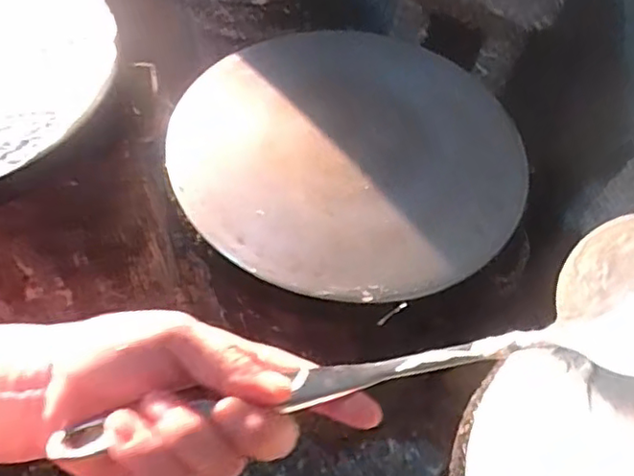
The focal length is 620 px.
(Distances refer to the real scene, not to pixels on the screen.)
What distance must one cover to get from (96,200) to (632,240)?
0.59 m

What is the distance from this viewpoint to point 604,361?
347 mm

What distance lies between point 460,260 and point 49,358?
1.350 ft

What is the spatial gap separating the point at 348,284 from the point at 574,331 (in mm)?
257

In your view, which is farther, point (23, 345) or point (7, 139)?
point (7, 139)

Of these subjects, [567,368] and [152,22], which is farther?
[152,22]

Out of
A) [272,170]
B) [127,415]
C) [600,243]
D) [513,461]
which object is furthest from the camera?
[272,170]

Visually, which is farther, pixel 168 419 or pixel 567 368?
pixel 567 368

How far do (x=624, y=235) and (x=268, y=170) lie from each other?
0.37m

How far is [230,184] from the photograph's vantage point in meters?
0.64

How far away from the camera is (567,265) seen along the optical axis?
385mm

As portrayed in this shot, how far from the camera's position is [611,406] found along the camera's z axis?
51.6 cm

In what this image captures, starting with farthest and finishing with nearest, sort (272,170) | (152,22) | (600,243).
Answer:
(152,22)
(272,170)
(600,243)

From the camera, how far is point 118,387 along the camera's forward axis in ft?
0.93

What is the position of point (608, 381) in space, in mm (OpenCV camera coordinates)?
(251, 124, 526)

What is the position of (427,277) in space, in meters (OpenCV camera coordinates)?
(0.106, 0.038, 0.594)

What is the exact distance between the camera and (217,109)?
691 millimetres

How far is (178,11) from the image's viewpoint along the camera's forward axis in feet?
3.44

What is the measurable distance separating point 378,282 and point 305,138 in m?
0.19

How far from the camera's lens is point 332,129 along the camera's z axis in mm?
682

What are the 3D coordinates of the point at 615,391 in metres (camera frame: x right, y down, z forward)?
(0.255, 0.131, 0.521)

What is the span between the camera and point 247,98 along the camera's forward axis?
0.70 meters

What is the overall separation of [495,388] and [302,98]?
36.9 cm
